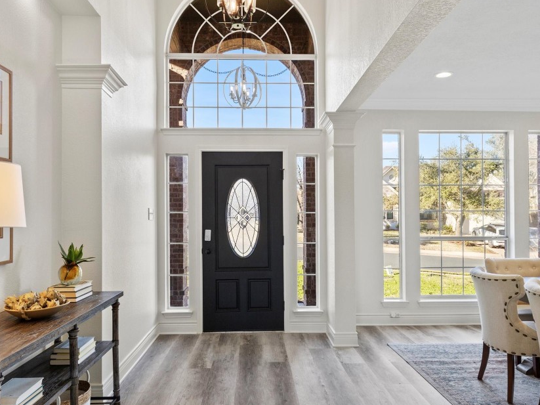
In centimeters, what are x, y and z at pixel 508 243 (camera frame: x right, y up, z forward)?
(300, -51, 506)

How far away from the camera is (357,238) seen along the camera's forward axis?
16.2 feet

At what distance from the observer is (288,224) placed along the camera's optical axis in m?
4.64

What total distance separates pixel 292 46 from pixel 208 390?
3.87m

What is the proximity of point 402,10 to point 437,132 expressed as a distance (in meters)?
3.45

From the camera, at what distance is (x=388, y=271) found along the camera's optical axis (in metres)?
5.01

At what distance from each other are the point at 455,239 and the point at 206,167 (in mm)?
3240

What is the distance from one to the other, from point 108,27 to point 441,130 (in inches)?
156

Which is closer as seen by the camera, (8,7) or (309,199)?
(8,7)

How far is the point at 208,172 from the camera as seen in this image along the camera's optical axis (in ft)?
15.3

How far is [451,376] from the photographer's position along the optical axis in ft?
10.8

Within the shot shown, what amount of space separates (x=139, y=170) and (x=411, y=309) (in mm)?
3590

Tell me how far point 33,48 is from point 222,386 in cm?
270

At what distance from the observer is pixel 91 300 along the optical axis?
7.95ft

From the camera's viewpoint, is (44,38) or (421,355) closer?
(44,38)

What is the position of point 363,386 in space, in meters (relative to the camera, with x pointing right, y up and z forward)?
(0.73, -1.44, 3.10)

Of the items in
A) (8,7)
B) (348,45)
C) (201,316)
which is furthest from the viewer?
(201,316)

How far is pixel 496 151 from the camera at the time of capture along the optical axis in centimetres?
517

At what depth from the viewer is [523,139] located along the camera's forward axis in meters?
5.09

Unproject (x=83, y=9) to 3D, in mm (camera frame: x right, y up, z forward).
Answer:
(-1287, 1330, 2797)

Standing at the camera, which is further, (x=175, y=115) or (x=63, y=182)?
(x=175, y=115)

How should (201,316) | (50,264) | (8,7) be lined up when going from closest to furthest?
(8,7)
(50,264)
(201,316)

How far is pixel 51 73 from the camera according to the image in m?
2.72
